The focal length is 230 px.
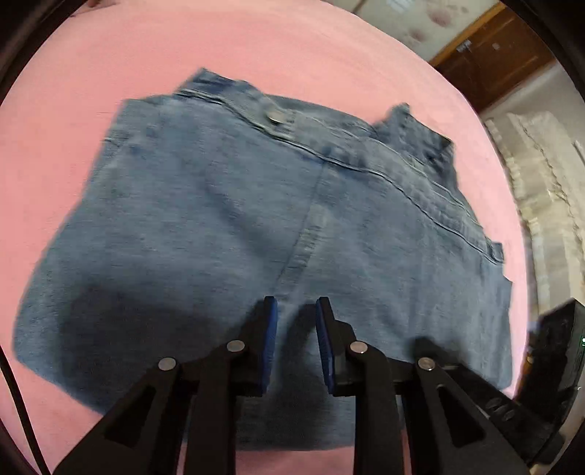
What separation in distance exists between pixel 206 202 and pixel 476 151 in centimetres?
81.2

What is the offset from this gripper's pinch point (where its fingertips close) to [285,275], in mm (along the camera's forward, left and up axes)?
(20, 5, 17)

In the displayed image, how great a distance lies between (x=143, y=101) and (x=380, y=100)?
1.224 feet

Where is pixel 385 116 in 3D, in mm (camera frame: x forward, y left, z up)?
(305, -153, 221)

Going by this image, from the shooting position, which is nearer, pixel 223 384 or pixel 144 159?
pixel 223 384

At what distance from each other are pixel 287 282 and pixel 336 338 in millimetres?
65

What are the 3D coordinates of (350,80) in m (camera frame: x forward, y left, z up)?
(0.310, -0.101, 0.300)

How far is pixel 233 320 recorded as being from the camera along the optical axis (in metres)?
0.130

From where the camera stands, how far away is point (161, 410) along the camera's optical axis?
4.6 centimetres

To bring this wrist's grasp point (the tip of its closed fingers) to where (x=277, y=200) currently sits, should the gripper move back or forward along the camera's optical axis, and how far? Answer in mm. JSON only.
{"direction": "forward", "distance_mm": 33}

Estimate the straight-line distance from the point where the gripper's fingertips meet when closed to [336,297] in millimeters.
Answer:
41

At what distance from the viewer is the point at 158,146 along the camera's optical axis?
0.477 ft

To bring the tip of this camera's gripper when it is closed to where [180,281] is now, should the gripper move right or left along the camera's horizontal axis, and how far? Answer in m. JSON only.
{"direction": "left", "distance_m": 0.071}

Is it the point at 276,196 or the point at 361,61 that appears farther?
the point at 361,61

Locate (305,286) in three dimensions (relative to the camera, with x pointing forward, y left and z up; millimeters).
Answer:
(152, -8, -26)

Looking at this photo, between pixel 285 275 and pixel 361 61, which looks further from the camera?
pixel 361 61

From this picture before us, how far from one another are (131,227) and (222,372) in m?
0.120

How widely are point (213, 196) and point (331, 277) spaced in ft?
0.336

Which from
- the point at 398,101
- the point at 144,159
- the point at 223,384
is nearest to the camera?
the point at 223,384

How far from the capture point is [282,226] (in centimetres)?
15.9

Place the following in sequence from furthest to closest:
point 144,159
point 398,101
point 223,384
point 398,101
point 144,159
point 223,384

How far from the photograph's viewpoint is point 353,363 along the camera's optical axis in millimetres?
76

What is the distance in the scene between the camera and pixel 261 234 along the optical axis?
15.3 centimetres

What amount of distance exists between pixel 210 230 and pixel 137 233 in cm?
5.3

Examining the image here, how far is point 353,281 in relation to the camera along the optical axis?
0.165m

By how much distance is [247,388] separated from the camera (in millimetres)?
67

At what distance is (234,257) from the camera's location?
5.65 inches
